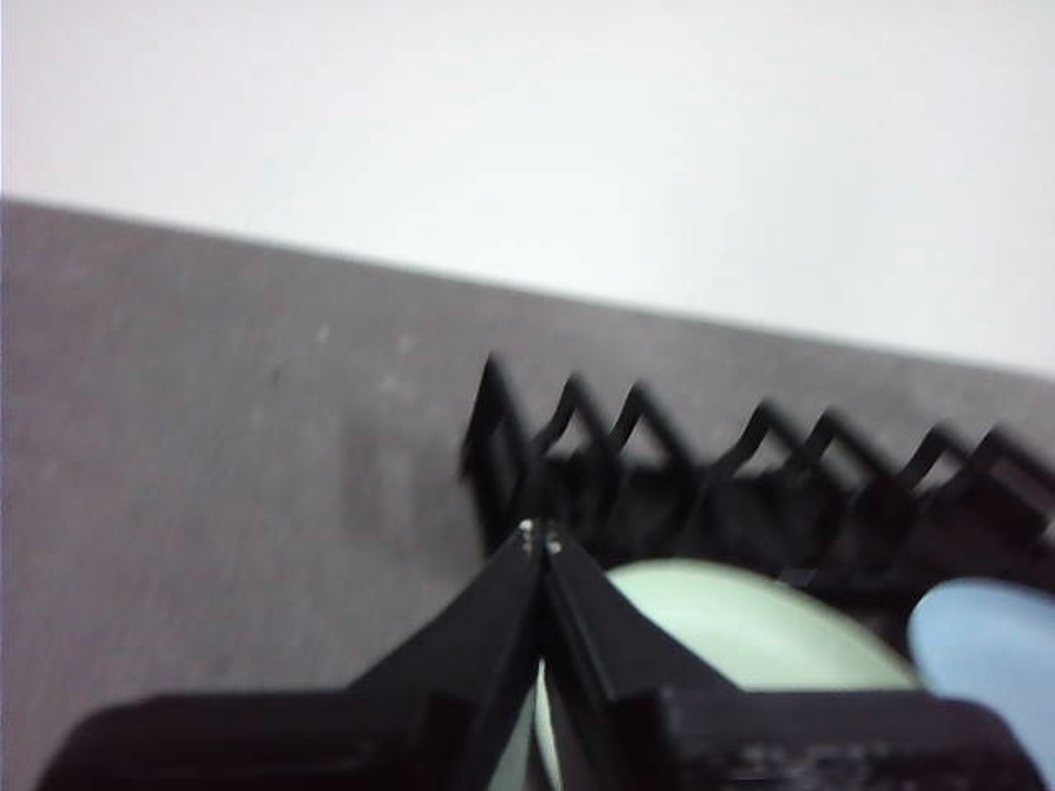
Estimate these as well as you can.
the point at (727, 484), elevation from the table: 1.8 cm
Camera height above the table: 25.1 cm
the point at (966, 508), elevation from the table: 2.4 cm
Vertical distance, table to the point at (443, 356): 0.0 cm
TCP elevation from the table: 16.9 cm
